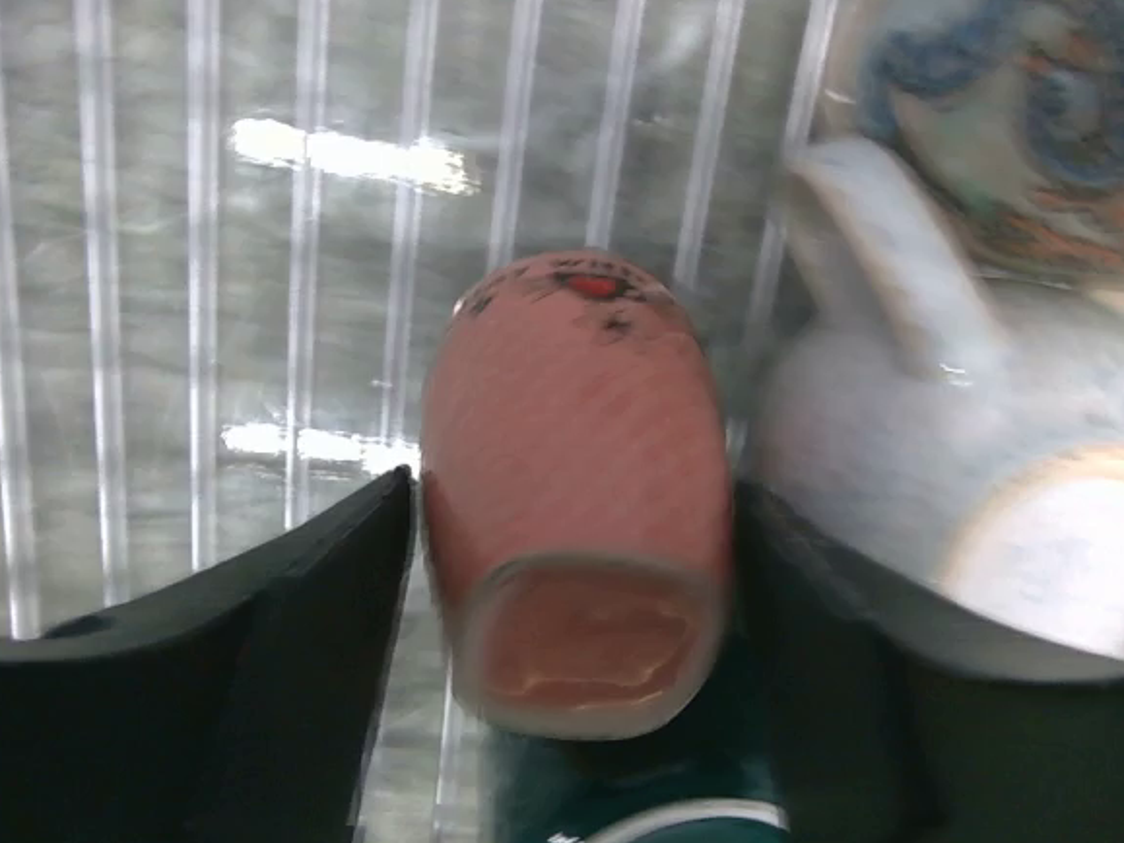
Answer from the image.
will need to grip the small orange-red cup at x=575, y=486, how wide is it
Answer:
around 5.3cm
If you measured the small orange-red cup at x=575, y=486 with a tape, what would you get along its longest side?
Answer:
around 9.5cm
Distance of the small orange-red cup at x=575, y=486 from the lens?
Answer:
around 11.9cm
